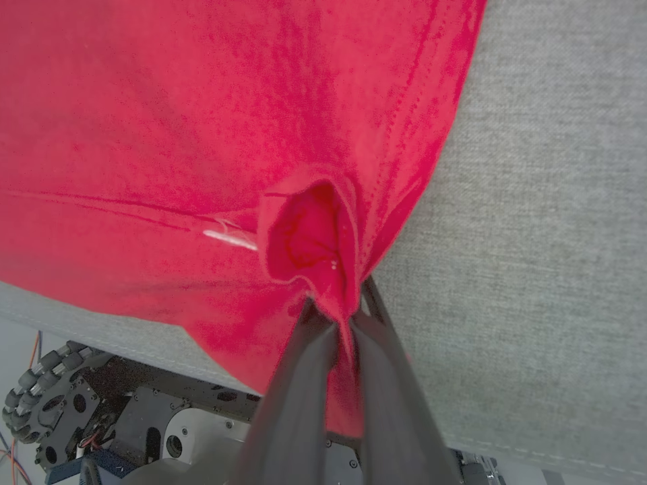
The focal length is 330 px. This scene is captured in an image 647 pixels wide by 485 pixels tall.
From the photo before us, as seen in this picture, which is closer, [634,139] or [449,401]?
[634,139]

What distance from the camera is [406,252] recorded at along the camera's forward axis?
0.11 m

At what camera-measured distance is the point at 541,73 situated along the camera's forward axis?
95 millimetres

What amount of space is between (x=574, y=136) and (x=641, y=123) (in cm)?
1.7

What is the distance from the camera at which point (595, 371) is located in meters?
0.10

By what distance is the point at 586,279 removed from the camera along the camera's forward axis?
0.315ft

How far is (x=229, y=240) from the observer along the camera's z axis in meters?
0.13

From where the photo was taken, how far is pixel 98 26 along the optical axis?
133mm

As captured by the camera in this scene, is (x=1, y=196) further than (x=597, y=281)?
Yes

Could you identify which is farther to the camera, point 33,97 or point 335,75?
point 33,97

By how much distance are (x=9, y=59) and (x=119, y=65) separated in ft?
0.23

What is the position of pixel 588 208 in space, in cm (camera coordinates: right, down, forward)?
(7.8, -1.0, 9.4)

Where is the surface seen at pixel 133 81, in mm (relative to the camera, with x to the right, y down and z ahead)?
(-76, -65, 132)

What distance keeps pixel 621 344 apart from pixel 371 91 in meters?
0.11

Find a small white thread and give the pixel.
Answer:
(230, 238)

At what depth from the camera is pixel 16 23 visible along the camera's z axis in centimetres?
14.7

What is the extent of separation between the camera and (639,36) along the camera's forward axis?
0.09 m

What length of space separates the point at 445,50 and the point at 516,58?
0.071ft
